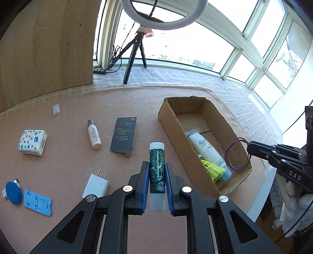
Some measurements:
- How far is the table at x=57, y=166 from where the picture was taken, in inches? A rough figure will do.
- 7 inches.
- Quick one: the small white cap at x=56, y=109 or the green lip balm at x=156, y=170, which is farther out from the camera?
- The small white cap.
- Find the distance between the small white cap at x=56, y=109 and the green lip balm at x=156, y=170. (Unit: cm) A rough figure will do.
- 31 centimetres.
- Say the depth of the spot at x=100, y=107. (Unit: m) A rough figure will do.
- 0.30 metres.
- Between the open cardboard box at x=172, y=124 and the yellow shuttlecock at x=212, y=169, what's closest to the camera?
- The yellow shuttlecock.
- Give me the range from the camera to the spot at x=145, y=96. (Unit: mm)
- 376 millimetres.
